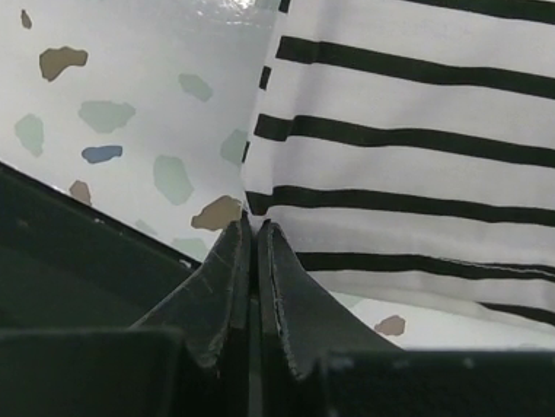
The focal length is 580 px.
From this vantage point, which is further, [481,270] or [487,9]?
[481,270]

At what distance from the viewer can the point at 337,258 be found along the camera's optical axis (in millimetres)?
192

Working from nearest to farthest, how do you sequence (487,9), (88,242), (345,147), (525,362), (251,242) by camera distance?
1. (525,362)
2. (251,242)
3. (487,9)
4. (345,147)
5. (88,242)

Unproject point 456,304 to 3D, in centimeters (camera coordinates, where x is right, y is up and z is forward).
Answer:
(5.9, -3.1, 19.4)

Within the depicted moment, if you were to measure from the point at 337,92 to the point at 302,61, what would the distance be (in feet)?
0.044

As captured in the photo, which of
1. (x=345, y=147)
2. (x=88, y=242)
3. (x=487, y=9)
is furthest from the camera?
(x=88, y=242)

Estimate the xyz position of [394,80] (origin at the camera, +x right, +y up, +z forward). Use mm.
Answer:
(33, 36, 162)

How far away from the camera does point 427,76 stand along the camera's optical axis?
160mm

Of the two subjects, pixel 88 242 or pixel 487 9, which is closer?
pixel 487 9

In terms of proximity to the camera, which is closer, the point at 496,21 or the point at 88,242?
the point at 496,21

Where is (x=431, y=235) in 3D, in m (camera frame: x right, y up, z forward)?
(0.049, -0.008, 0.184)

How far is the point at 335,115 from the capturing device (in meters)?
0.169

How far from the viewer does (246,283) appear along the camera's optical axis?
4.03 inches

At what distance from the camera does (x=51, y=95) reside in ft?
0.629

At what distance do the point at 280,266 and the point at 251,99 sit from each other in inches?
3.20

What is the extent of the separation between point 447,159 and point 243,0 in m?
0.076

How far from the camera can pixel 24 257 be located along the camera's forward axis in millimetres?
224

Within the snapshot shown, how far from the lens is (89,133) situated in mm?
196

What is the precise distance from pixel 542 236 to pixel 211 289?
123 millimetres

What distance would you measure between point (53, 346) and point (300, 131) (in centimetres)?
14.4

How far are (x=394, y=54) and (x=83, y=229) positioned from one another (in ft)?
0.421

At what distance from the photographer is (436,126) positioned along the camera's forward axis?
167mm

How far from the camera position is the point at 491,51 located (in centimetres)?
15.5
